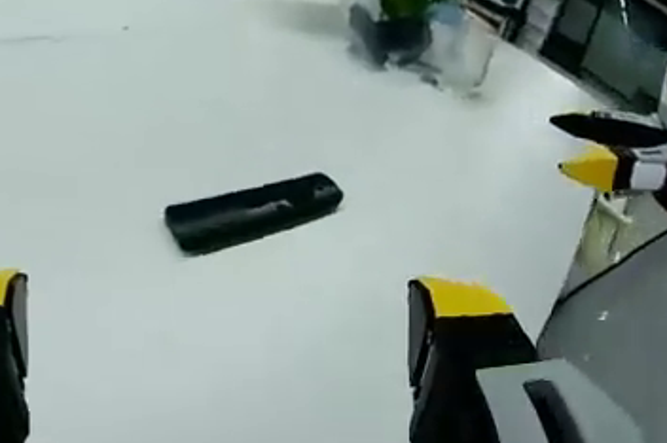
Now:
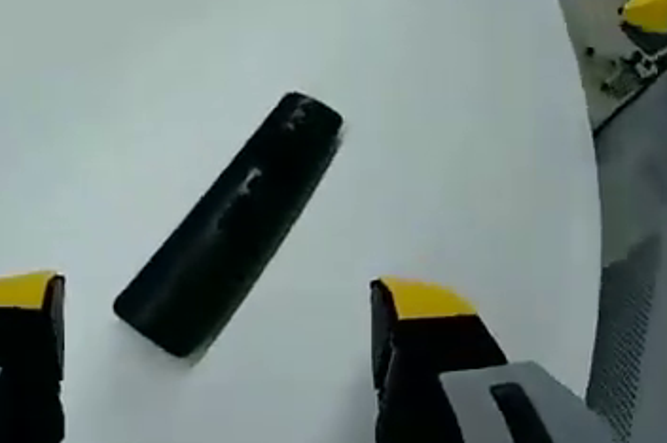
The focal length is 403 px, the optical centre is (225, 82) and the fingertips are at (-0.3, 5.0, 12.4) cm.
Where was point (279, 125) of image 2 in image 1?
[308, 186]
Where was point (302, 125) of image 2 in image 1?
[322, 194]
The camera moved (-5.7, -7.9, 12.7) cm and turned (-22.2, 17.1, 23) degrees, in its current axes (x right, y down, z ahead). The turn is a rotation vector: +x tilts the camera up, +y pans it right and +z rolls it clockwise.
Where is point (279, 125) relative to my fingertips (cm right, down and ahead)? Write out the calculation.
Same point in image 1: (308, 186)
Lens distortion: small
With the camera's turn undone = (308, 186) rotated by (22.2, -17.1, -23) degrees = (190, 14)
Parallax in y = 14 - 125 = -111 px
Pixels from centre = 14 - 82 = -68 px
Depth = (focal length · move down - pixels from centre · move ahead) / parallax = (403 · (-7.9) - (-68) · 12.7) / (-111) = (-3183.7 - (-863.6)) / (-111) = -2320.1 / (-111) = 20.9 cm
Right of the camera = (x - centre x) · depth / focal length = (279 - 225) · 20.9 / 403 = 2.8 cm
Down from the camera = (y - centre y) · depth / focal length = (125 - 82) · 20.9 / 403 = 2.2 cm
Offset = (right, down, depth) - fingertips = (2.8, 2.2, 20.9) - (-0.3, 5.0, 12.4) = (3.1, -2.8, 8.5) cm
Between the fingers? no
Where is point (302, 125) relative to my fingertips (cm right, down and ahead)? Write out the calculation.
Same point in image 1: (322, 194)
Lens distortion: small
With the camera's turn undone = (322, 194) rotated by (22.2, -17.1, -23) degrees = (204, 16)
Parallax in y = 16 - 125 = -109 px
Pixels from centre = 16 - 82 = -66 px
Depth = (focal length · move down - pixels from centre · move ahead) / parallax = (403 · (-7.9) - (-66) · 12.7) / (-109) = (-3183.7 - (-838.2)) / (-109) = -2345.5 / (-109) = 21.5 cm
Right of the camera = (x - centre x) · depth / focal length = (302 - 225) · 21.5 / 403 = 4.1 cm
Down from the camera = (y - centre y) · depth / focal length = (125 - 82) · 21.5 / 403 = 2.3 cm
Offset = (right, down, depth) - fingertips = (4.1, 2.3, 21.5) - (-0.3, 5.0, 12.4) = (4.4, -2.7, 9.1) cm
Between the fingers? no
